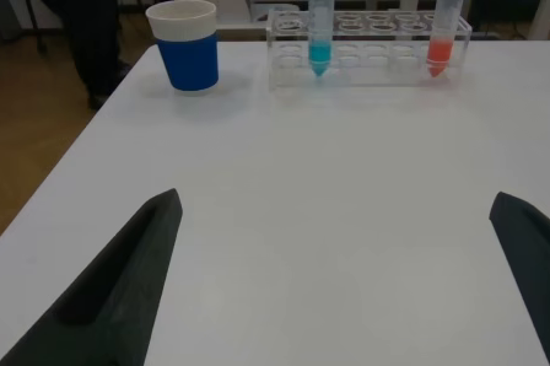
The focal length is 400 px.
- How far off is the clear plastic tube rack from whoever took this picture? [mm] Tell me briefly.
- About 544 mm from the camera.
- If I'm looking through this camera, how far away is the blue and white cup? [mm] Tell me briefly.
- Roughly 424 mm from the viewpoint.
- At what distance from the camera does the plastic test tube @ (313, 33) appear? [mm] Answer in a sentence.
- It's 458 mm away.
